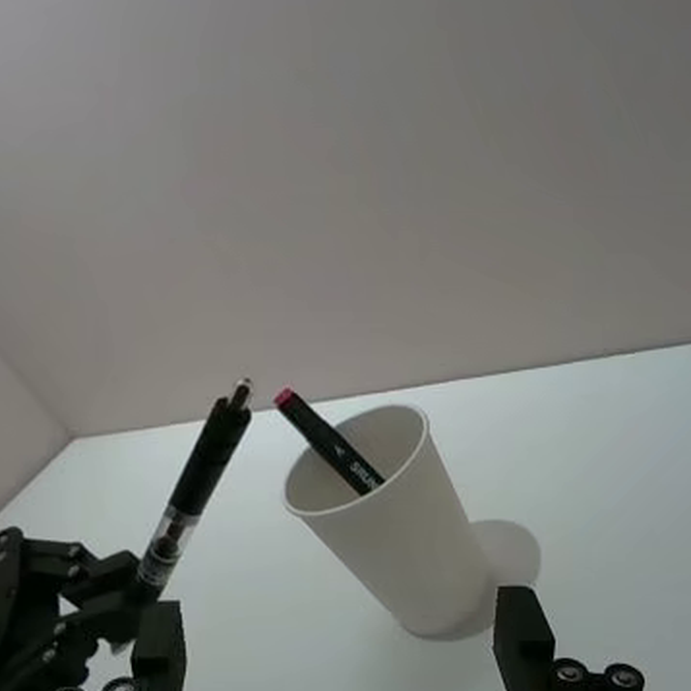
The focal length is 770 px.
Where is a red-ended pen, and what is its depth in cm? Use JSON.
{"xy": [318, 432], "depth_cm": 43.9}
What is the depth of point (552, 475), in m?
0.49
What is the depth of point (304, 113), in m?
0.55
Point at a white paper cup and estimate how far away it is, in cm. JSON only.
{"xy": [405, 539], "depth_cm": 39.0}
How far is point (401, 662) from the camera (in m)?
0.44
